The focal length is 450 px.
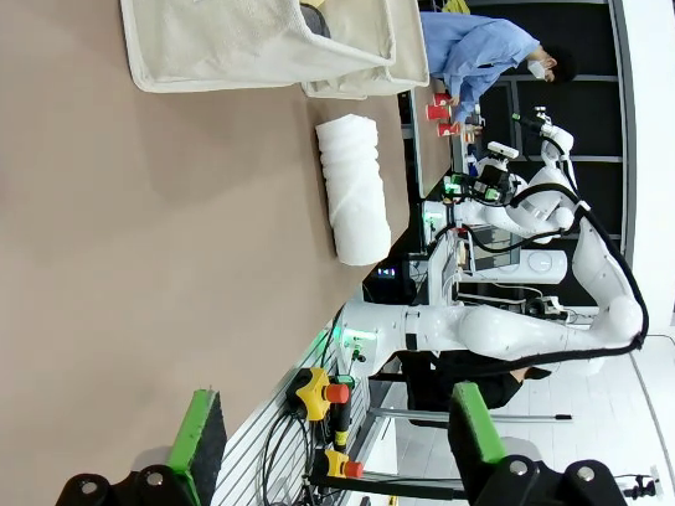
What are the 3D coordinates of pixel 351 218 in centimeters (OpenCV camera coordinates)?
(2.0, -4.7, 61.4)

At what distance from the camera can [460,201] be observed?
2.121 meters

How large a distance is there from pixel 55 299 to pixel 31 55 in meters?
0.151

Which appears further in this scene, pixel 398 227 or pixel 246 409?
pixel 398 227

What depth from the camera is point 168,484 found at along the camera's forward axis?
9.0 cm

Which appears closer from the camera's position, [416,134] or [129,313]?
[129,313]

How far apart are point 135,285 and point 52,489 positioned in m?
0.154

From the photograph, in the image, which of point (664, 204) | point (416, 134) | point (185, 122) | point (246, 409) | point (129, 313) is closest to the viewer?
point (129, 313)

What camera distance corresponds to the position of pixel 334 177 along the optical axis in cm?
60.4

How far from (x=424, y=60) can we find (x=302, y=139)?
34.8cm

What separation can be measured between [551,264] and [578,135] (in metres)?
1.258

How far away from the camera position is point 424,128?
7.057 ft

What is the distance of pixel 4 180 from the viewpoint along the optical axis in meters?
0.200

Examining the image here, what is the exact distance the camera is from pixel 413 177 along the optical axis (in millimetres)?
2050

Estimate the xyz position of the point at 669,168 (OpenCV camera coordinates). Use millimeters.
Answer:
(2897, -784, 3133)

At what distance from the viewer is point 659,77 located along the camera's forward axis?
3.005 metres

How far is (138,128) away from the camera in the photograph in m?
0.301
